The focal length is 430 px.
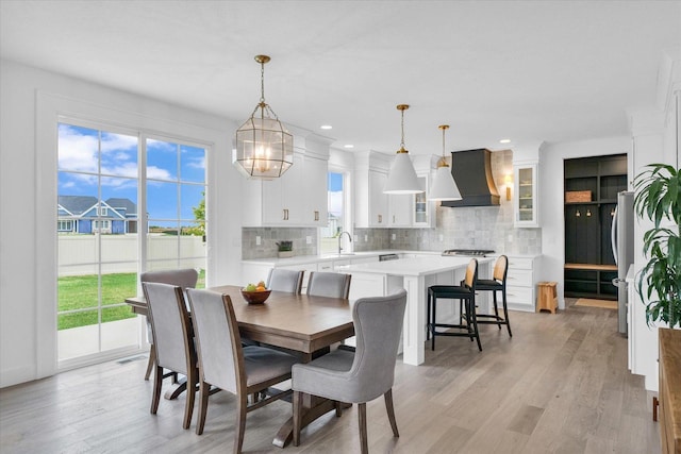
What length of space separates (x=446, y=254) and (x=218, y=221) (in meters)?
3.73

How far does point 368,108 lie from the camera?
15.2ft

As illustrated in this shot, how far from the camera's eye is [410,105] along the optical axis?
4488 millimetres

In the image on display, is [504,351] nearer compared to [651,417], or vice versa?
[651,417]

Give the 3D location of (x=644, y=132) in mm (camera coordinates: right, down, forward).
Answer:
(3083, -961, 4391)

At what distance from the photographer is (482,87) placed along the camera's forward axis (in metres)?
3.91

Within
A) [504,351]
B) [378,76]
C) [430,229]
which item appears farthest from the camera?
[430,229]

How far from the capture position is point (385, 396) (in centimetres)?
254

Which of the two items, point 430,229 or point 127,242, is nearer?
point 127,242

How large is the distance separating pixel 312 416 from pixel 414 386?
3.53 ft

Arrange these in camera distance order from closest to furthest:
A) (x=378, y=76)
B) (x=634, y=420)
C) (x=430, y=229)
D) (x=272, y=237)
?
1. (x=634, y=420)
2. (x=378, y=76)
3. (x=272, y=237)
4. (x=430, y=229)

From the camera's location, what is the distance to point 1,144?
3.31 meters

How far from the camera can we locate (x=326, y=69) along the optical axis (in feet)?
11.4

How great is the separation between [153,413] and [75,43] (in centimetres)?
256

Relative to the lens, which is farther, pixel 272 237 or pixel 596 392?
pixel 272 237

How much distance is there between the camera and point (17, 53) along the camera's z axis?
3.17m

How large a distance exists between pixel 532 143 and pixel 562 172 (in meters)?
0.68

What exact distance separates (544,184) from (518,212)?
58 cm

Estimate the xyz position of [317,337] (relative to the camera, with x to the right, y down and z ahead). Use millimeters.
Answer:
(-117, 565, 2209)

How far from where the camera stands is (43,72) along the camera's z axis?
3533mm

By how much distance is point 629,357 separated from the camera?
367 centimetres

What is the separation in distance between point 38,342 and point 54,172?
4.59ft

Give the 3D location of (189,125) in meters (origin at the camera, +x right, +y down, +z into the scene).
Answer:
(-1.62, -1.09, 4.66)
